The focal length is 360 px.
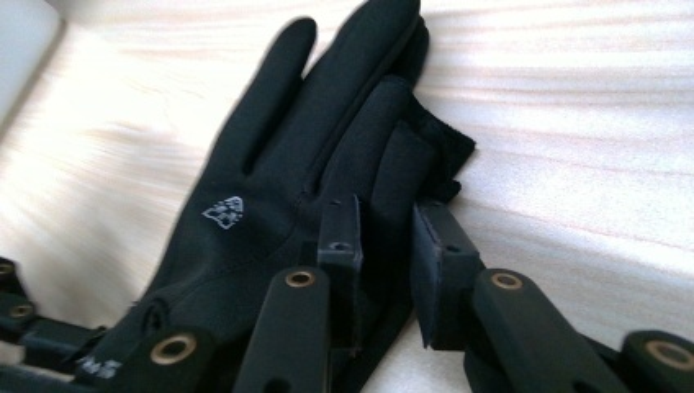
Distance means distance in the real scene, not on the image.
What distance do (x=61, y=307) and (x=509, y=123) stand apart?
0.813 ft

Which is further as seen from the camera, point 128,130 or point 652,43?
point 128,130

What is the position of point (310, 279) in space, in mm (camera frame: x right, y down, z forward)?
(-7, 16, 70)

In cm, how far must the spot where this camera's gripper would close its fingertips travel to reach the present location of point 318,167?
2.5

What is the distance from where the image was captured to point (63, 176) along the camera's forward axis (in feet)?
0.831

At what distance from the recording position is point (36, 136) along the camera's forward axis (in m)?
0.300

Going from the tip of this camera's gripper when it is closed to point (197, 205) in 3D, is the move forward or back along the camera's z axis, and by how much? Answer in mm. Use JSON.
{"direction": "forward", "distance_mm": 27}

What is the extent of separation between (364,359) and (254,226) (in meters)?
0.059

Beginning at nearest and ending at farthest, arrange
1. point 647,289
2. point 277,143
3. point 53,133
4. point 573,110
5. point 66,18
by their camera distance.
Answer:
point 647,289, point 573,110, point 277,143, point 53,133, point 66,18

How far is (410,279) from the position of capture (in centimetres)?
9.2

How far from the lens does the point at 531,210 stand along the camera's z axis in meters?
0.105

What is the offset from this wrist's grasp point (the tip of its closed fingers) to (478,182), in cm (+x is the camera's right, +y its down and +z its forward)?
(3.4, -1.1, 0.2)

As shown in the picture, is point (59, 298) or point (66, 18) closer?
point (59, 298)

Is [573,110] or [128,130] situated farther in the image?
[128,130]

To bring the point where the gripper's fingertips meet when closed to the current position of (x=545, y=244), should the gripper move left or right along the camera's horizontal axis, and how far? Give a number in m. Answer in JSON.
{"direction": "right", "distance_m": 0.048}

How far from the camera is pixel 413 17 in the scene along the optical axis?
0.373ft

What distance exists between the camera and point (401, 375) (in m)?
0.106

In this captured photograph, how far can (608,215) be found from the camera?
9.6cm

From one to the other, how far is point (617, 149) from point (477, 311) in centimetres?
7.3

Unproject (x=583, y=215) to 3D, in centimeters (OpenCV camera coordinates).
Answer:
(6.6, 0.5, 9.9)

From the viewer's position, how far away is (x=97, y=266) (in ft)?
0.648

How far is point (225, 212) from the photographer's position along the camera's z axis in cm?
13.1

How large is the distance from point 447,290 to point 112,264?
0.191 m

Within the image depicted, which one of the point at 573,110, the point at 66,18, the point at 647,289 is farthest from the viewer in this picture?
the point at 66,18

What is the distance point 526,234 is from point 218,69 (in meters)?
0.185

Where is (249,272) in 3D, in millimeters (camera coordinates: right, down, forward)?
(-31, 24, 113)

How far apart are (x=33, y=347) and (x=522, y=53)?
0.698ft
